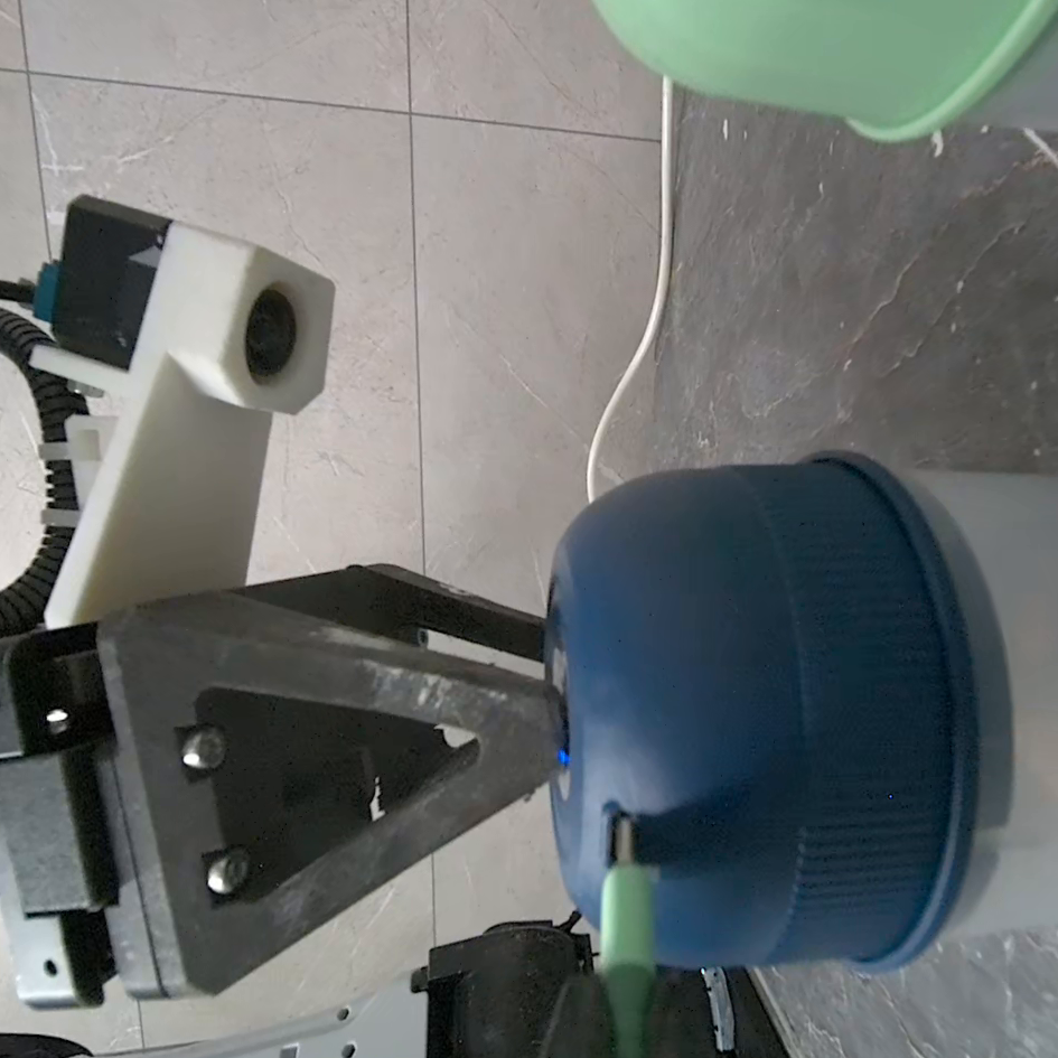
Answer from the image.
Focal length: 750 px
Q: Is the ribbed navy-blue plastic dome grinder at 758,652's width under 0.039 metres?
a: No
b: Yes
A: a: No
Q: If I'm looking through this camera, how far away is the ribbed navy-blue plastic dome grinder at 758,652?
a: 0.055 metres
b: 0.077 metres
c: 0.151 metres
d: 0.108 metres
A: d: 0.108 metres
